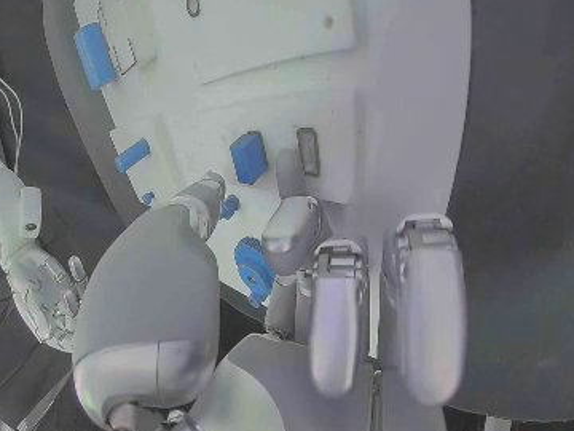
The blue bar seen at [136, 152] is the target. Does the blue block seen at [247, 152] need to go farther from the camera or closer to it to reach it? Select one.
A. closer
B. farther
B
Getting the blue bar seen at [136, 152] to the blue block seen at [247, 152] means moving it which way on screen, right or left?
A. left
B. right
B
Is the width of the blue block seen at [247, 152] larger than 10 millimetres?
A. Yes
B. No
A
